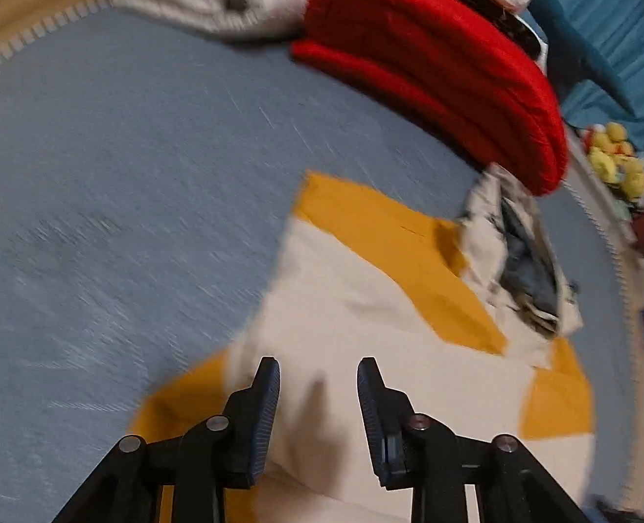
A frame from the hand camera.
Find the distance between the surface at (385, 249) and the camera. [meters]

0.262 m

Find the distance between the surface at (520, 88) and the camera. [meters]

0.342 m

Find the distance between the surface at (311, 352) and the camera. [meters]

0.207 m

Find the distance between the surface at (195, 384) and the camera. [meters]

0.178 m

